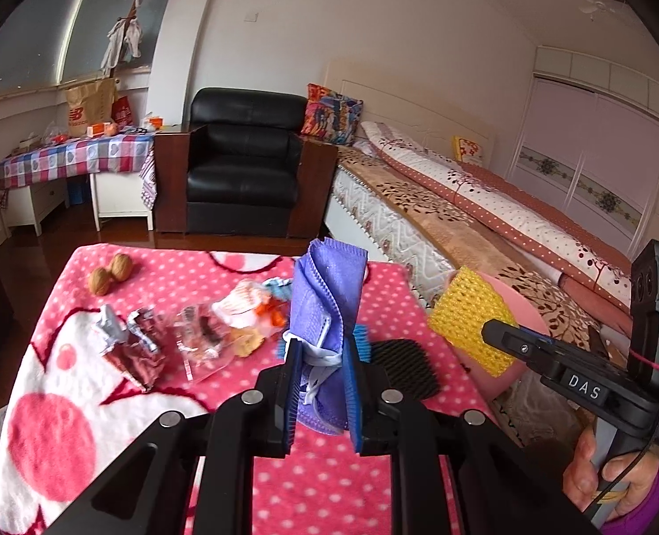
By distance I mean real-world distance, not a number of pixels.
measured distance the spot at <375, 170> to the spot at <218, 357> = 1140 mm.
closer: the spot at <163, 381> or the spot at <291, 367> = The spot at <291, 367>.
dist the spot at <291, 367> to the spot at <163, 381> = 186 mm.
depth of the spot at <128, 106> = 1266 mm.
